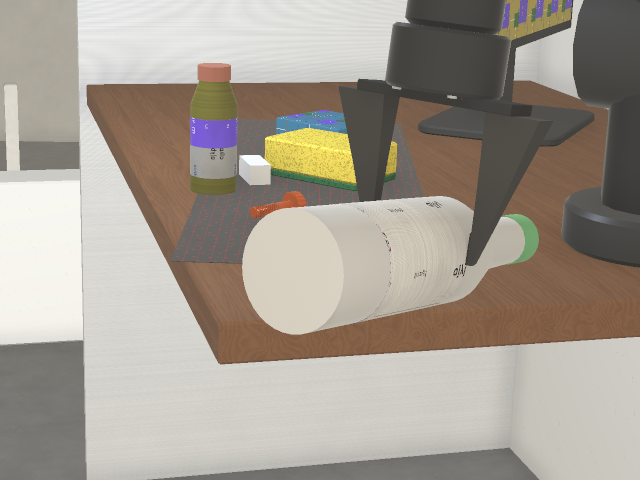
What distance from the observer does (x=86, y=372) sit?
1.864 metres

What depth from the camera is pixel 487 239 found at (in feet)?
2.202

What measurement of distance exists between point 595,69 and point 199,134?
1.191ft

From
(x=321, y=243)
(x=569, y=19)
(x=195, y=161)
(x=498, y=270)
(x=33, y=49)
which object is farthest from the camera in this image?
(x=33, y=49)

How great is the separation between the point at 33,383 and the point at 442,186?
127.5 centimetres

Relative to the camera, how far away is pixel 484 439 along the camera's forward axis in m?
2.069

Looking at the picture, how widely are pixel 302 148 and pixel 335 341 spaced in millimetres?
396

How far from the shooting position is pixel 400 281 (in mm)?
626

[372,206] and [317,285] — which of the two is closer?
[317,285]

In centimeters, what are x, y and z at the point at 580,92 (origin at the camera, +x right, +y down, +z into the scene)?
(20.5, -11.6, 100.4)

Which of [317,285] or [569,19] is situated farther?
[569,19]

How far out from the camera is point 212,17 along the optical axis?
5.814ft

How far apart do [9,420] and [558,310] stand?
4.719ft

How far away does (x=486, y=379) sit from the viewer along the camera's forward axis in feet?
6.693

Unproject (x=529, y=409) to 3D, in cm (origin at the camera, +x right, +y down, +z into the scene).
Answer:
(32.9, 26.6, 200.2)

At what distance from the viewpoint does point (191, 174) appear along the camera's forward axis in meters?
1.167

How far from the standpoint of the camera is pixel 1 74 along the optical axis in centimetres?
428.3
